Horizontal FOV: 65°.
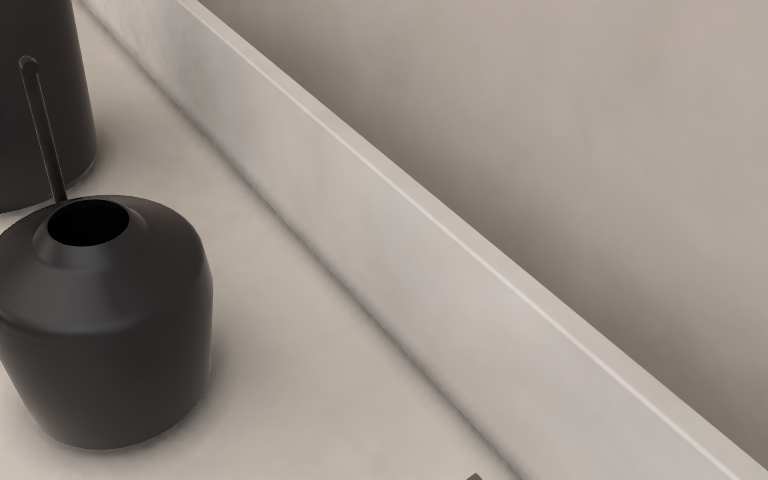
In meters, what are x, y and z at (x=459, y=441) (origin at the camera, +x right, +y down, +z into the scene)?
(0.108, 0.288, 0.864)

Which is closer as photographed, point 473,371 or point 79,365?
point 79,365

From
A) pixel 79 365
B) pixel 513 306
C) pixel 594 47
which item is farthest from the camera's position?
pixel 594 47

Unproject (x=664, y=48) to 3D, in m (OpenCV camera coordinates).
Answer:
(0.400, -0.273, 0.863)

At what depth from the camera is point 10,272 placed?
0.65 metres

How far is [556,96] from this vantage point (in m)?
1.03

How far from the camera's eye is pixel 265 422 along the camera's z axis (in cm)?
84.3

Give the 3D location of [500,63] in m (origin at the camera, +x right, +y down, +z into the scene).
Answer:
(0.213, -0.322, 1.105)

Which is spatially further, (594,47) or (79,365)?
(594,47)

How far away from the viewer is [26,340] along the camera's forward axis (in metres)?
0.63

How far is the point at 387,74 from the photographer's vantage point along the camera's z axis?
4.500 feet

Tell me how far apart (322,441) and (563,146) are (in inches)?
24.90

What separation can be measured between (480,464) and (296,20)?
1227mm

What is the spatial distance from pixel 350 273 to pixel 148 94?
789 mm

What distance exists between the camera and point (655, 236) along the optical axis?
968mm

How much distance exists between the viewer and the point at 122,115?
4.529 ft

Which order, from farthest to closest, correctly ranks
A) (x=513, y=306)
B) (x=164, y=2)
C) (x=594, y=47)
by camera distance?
1. (x=164, y=2)
2. (x=594, y=47)
3. (x=513, y=306)

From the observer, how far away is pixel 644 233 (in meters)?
0.98

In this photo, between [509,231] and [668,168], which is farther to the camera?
[509,231]

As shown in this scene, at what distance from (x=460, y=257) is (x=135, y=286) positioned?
39.2 cm

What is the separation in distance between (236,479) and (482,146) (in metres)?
0.76

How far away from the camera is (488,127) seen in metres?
1.18

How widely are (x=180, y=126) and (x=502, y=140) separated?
729 millimetres
